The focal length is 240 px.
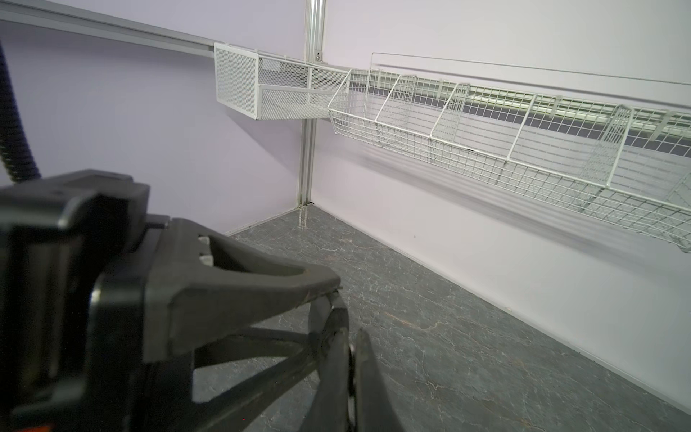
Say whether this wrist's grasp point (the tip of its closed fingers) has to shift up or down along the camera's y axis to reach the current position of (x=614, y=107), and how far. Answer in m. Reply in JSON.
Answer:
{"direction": "up", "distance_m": 0.190}

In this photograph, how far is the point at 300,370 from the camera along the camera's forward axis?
0.110m

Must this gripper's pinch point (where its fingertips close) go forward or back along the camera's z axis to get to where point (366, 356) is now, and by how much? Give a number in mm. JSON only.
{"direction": "back", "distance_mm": 17}

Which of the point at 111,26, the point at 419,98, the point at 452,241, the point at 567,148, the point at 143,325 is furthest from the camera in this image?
the point at 452,241

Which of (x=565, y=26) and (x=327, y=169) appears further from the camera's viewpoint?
(x=327, y=169)

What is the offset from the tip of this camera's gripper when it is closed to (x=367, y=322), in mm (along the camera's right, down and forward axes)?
(35, 146, 350)

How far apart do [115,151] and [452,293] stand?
0.705 meters

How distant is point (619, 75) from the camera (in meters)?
0.350

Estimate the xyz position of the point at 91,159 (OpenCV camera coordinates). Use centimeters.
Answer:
(-42.8, -7.5, 40.2)

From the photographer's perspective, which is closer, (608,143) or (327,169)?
(608,143)

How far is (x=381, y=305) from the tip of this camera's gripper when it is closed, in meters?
0.417

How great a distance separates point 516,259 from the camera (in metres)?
0.519

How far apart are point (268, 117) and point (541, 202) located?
55.4 centimetres

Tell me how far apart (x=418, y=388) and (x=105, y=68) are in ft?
2.187

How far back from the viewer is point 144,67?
41.7 centimetres

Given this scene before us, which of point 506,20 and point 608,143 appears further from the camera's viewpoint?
point 506,20

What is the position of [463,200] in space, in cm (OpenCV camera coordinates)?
(26.2, -1.6, 56.0)

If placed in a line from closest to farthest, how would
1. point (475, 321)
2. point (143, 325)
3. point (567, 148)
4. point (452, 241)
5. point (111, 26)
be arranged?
point (143, 325) → point (111, 26) → point (567, 148) → point (475, 321) → point (452, 241)

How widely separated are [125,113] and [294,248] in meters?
0.396

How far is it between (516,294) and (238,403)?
61.2cm

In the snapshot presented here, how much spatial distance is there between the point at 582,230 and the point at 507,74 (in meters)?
0.301

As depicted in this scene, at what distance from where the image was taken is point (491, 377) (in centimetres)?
39.1

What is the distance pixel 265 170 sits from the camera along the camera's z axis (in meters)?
0.691

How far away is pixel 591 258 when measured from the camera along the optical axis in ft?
1.471

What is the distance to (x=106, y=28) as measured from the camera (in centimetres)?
35.7

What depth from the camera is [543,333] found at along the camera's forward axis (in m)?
0.482

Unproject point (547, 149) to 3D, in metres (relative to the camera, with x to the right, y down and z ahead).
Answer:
(0.355, -0.098, 0.435)
